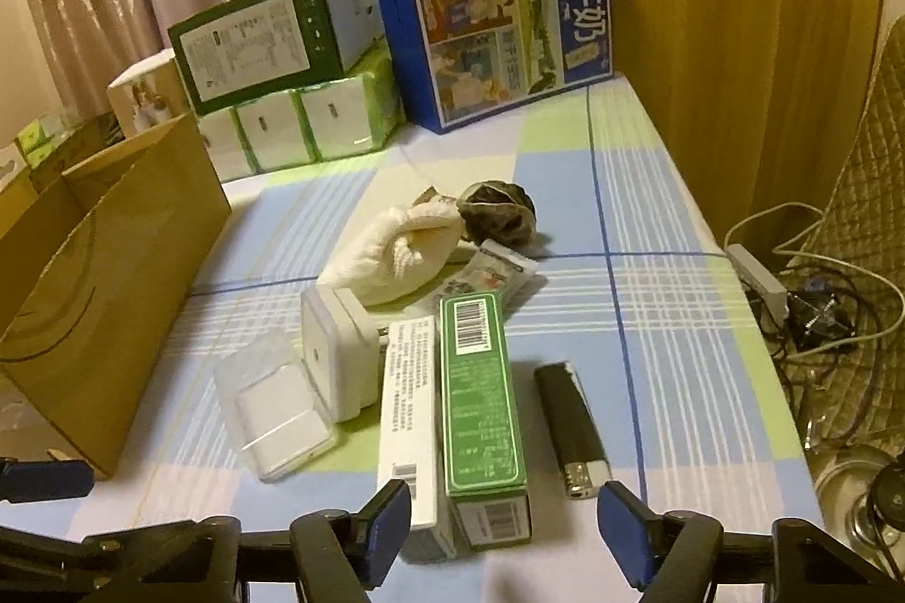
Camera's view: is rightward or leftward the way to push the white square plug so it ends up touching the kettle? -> Rightward.
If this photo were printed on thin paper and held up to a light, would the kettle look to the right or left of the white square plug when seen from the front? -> Right.
